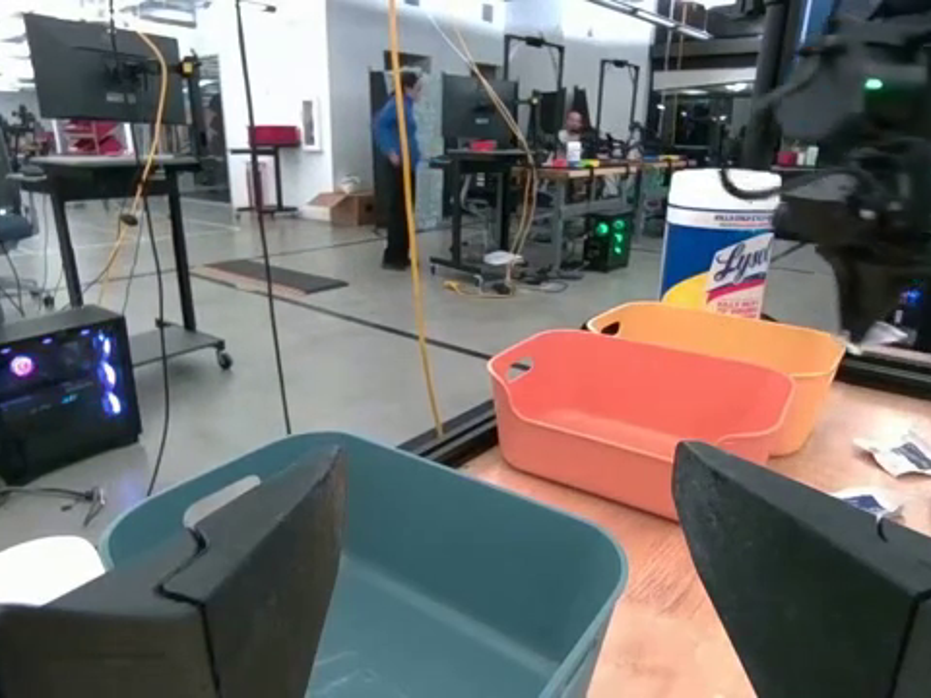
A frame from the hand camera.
The forward distance from the fingertips along the approach axis to the teal bin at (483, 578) is 16.3 cm.
Aligning the fingers with the teal bin, as seen in the wrist camera, takes a vertical move of 15.9 cm down.
